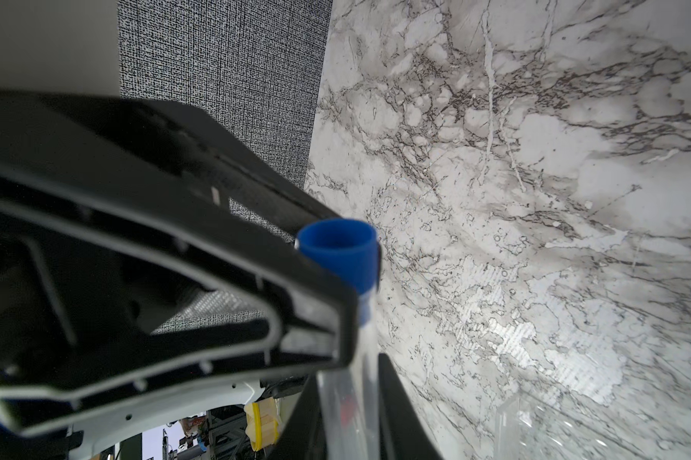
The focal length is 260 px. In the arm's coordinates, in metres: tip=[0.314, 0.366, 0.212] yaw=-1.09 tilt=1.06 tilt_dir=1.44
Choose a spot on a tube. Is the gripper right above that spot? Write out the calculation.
Tube: pixel (351, 427)
Where the gripper would land: (553, 295)
Error right in the image ≈ 0.026 m, after correcting for the viewing angle (in raw pixels, the point is left of the landing spot)
Error up in the image ≈ 0.001 m
Image right, in the arm's axes = (cos(yaw), sin(yaw)) = (cos(-1.09), sin(-1.09)) = (0.462, -0.887)
Image up, in the arm's axes = (-sin(yaw), cos(yaw)) = (0.887, 0.462)
Move = error right · image right + error up · image up = 0.026 · (0.462, -0.887) + 0.001 · (0.887, 0.462) = (0.013, -0.023) m
Target = tip + move = (0.314, 0.366) + (0.013, -0.023) = (0.327, 0.343) m
Distance to move = √(0.013² + (-0.023)²) = 0.026 m
Lined up (within 0.02 m)? 0.026 ≥ 0.02, so no
